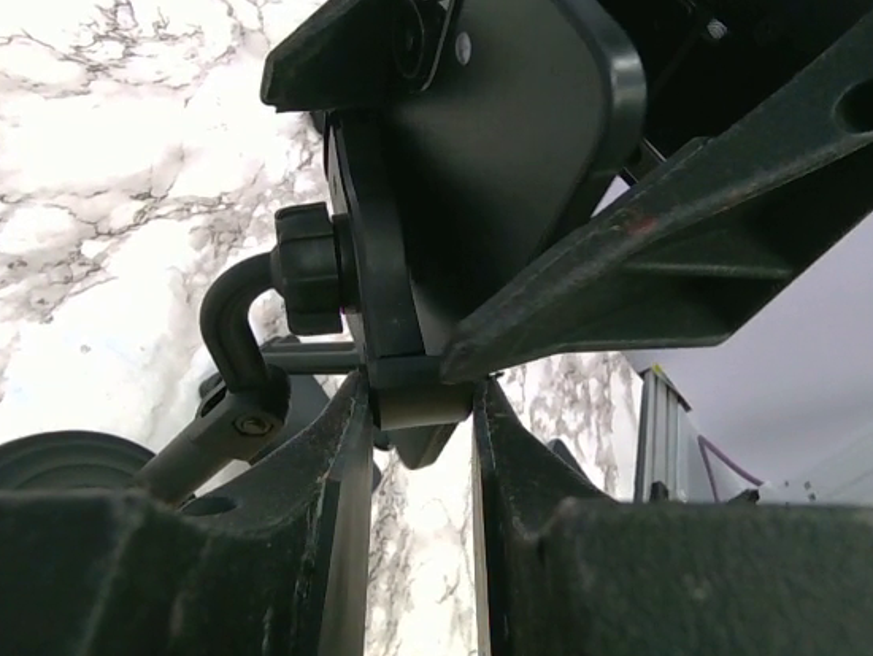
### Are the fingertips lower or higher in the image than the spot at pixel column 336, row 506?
Higher

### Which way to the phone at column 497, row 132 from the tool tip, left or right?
right

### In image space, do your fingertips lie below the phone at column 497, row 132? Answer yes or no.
Yes

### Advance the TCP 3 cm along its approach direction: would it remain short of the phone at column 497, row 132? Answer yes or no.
No

